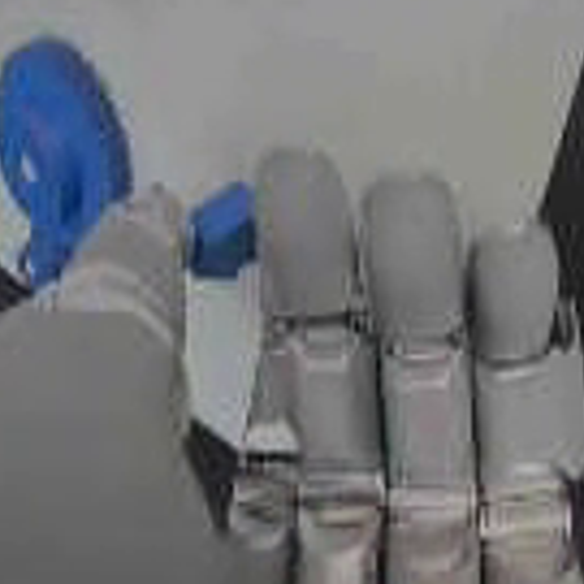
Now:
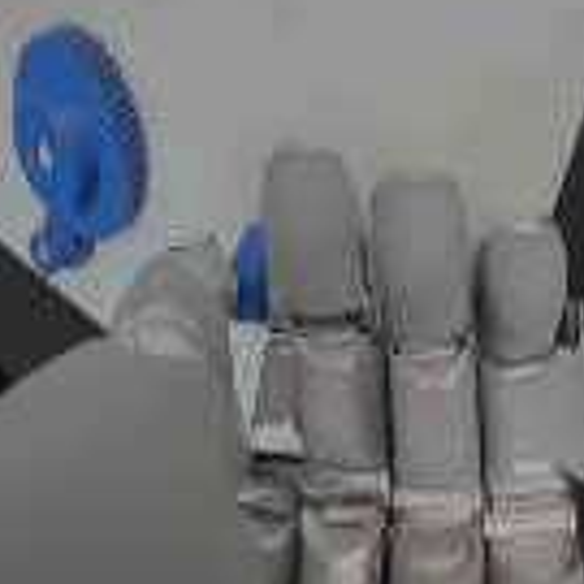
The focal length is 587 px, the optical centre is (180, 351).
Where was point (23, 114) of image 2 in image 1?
[6, 129]
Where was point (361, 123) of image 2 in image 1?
[345, 127]
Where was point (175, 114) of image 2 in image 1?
[157, 125]
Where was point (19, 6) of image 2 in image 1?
out of view
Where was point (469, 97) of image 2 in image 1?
[453, 96]
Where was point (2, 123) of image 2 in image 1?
out of view
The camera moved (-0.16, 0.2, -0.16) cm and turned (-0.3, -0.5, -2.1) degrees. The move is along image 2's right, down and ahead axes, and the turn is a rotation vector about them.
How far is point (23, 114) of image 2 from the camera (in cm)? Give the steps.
Match in image 1: (6, 129)
Lens distortion: too large to triangulate
Depth by eye ≈ 18.6 cm
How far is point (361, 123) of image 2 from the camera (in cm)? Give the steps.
Match in image 1: (345, 127)
Lens distortion: too large to triangulate
Depth by eye ≈ 12.4 cm
